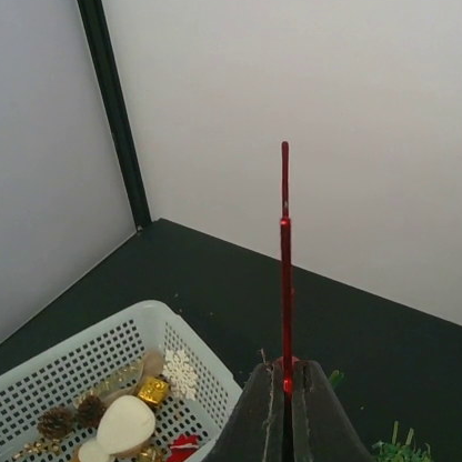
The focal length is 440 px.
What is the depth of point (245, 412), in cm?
6.9
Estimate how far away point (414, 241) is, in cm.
71.1
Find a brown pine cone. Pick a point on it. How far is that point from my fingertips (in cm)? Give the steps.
Where the fingertips would meet: at (286, 384), depth: about 9.6 cm
Brown pine cone: at (54, 425), depth: about 60.3 cm
Forward = object depth - fingertip depth = 60.3 - 9.6 = 50.7 cm
Right of the fingertips: about -31.0 cm
Down from the fingertips: about 23.6 cm
Straight-line distance = sqrt(forward^2 + right^2 + down^2) = sqrt(50.7^2 + (-31.0)^2 + 23.6^2) = 63.9 cm
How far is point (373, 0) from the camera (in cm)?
53.5
